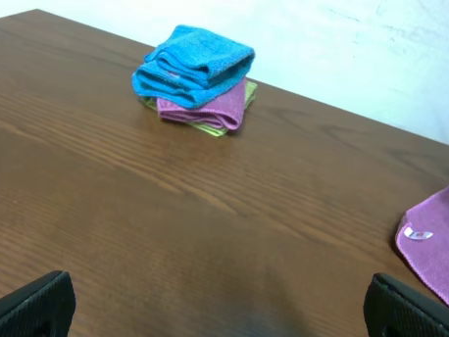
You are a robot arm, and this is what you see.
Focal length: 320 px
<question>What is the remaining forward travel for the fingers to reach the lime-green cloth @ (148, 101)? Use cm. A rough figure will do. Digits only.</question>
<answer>36</answer>
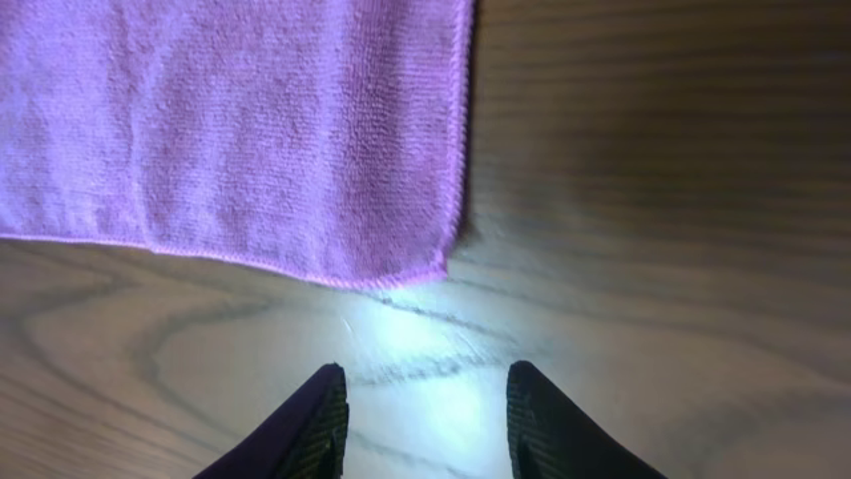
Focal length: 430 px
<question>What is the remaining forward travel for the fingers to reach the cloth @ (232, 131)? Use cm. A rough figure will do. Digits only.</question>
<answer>10</answer>
